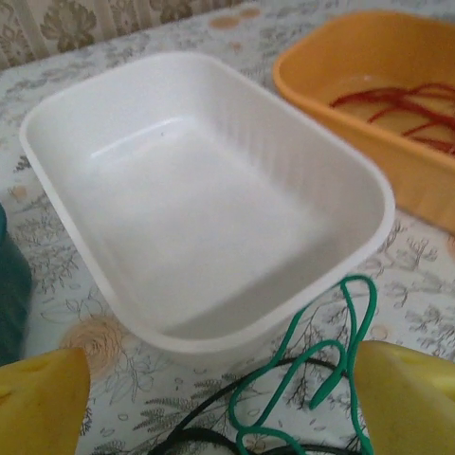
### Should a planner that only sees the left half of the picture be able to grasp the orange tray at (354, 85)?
no

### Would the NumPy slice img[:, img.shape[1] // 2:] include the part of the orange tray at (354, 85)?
yes

